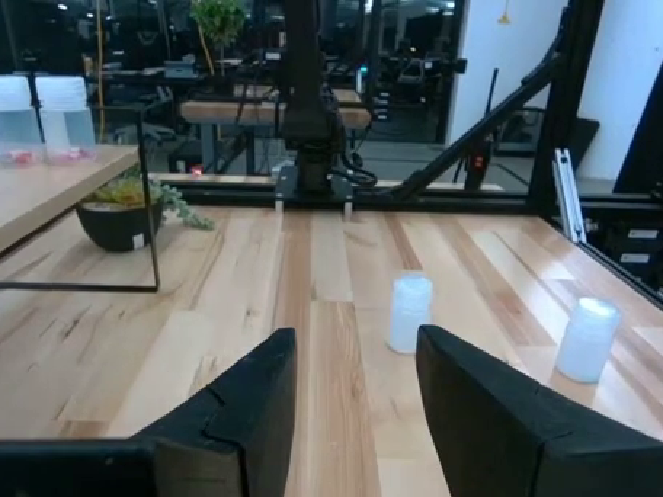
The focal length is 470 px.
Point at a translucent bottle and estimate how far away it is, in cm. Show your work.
Pixel: (67, 128)
Opposite edges: (41, 122), (90, 115)
Size in pixels = √((90 - 41)² + (122 - 115)²) = 49 px
Actual size ≈ 3.7 cm
Distance from the camera = focal length × actual size / size in pixels = 470 × 3.7 / 49 = 35.5 cm
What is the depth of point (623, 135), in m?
3.54
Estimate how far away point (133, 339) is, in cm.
40.9
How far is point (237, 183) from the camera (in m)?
0.82
